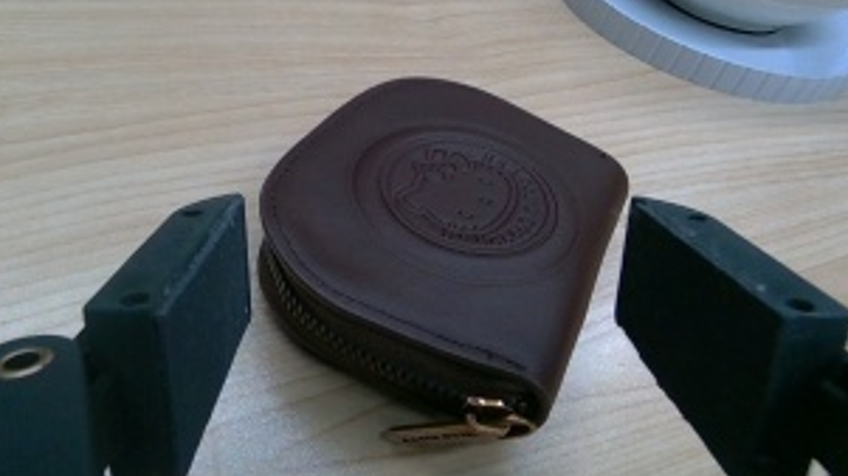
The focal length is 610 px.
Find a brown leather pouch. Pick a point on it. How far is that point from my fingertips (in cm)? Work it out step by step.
Where the fingertips would meet: at (429, 243), depth ~ 11.4 cm
Brown leather pouch: at (440, 204), depth ~ 16.0 cm
Forward = object depth - fingertip depth = 16.0 - 11.4 = 4.6 cm
Right of the fingertips ~ 0.7 cm
Down from the fingertips ~ -0.7 cm
Total distance = sqrt(forward**2 + right**2 + down**2) = sqrt(4.6**2 + 0.7**2 + (-0.7)**2) = 4.7 cm
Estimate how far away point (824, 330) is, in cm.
6.6
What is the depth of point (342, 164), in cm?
16.5
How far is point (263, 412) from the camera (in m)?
0.144
